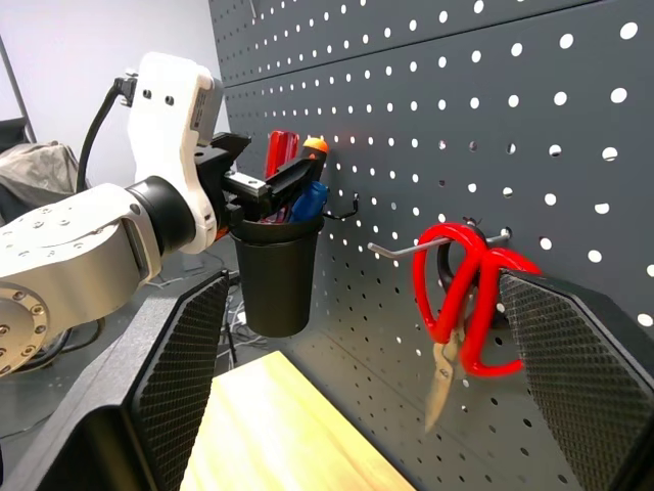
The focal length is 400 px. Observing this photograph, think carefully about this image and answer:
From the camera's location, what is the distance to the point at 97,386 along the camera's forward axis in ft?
0.20

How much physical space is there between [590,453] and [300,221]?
259 mm

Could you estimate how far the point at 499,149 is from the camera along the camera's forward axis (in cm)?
20.9

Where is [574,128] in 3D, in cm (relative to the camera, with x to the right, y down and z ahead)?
(11.1, -5.2, 17.4)

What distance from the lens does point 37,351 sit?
18.8cm

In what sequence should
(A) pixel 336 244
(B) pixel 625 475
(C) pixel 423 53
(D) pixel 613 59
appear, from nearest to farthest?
(B) pixel 625 475 < (D) pixel 613 59 < (C) pixel 423 53 < (A) pixel 336 244

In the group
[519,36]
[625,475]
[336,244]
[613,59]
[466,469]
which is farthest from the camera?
[336,244]

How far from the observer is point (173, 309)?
75 millimetres

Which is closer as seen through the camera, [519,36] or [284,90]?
[519,36]

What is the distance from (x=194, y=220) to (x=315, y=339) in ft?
1.02

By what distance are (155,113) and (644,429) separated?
0.24m

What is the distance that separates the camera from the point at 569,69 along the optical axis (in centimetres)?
17.0

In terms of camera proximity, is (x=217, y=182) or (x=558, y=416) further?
(x=217, y=182)

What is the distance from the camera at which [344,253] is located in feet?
1.25

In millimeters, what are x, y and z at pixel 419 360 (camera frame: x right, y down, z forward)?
(80, 93, 326)

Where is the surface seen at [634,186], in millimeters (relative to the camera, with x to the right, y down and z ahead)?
(127, -24, 161)

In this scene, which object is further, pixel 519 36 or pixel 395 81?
pixel 395 81

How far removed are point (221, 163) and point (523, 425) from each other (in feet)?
0.82

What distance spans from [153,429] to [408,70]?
0.811ft

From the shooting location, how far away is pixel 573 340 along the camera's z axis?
0.08m

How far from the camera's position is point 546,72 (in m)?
0.18

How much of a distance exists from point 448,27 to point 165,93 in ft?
0.52

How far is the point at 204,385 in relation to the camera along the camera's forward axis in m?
0.09
